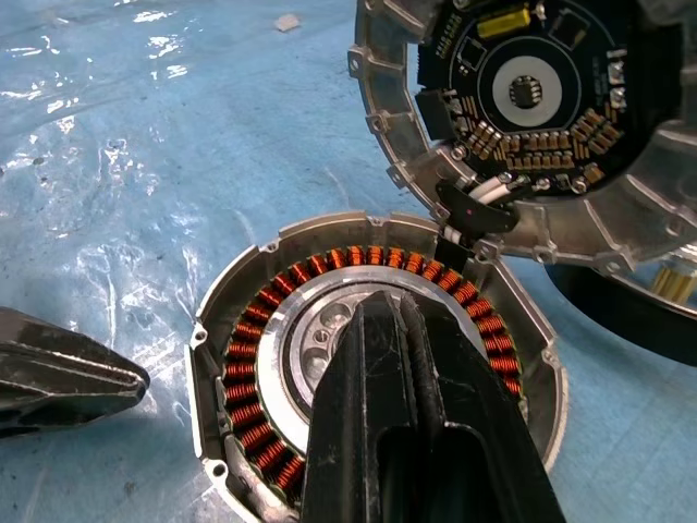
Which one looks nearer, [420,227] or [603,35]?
[603,35]

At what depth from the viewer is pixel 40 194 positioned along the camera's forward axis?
196 millimetres

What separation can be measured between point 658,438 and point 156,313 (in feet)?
0.549

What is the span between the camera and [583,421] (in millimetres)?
130

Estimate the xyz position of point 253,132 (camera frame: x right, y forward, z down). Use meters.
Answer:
(-0.048, 0.227, -0.069)

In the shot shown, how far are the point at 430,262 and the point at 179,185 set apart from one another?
0.417ft

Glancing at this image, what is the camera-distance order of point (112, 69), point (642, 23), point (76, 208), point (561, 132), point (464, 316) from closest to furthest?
point (642, 23) < point (561, 132) < point (464, 316) < point (76, 208) < point (112, 69)

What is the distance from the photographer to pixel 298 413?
0.104 meters

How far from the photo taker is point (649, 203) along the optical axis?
89 millimetres

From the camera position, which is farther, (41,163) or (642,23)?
(41,163)

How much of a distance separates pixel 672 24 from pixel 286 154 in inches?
6.52

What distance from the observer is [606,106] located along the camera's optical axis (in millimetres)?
88

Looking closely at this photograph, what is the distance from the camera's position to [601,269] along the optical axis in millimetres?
106

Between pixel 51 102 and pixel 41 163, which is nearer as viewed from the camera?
pixel 41 163

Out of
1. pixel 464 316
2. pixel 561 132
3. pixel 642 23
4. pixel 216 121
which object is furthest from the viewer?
pixel 216 121

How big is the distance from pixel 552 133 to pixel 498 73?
0.019 meters

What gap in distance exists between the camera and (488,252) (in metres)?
0.127

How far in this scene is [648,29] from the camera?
75 millimetres

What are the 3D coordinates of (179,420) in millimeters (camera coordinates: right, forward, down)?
(-51, 133, 49)

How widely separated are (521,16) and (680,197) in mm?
49

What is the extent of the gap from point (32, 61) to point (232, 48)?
0.133 meters

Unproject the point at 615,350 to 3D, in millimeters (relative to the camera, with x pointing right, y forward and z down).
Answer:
(92, 144, 30)

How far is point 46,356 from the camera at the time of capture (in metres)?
0.105
